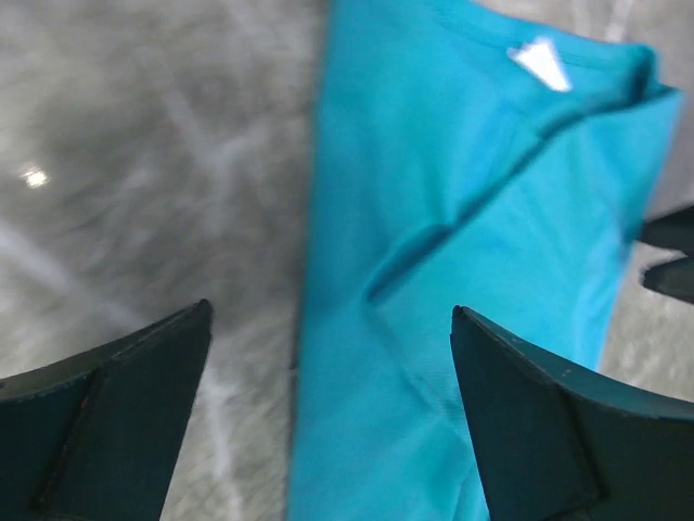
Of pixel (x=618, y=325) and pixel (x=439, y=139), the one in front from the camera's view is pixel (x=439, y=139).
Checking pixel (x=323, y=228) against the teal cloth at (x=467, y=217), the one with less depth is pixel (x=323, y=228).
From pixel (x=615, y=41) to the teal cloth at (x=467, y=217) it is 13.7 cm.
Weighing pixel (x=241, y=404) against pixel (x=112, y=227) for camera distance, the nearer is pixel (x=112, y=227).
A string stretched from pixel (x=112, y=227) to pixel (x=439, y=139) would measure 12.7 cm.
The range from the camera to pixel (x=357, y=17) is 14.6 cm.
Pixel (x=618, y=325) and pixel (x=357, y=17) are 28.3 cm apart.
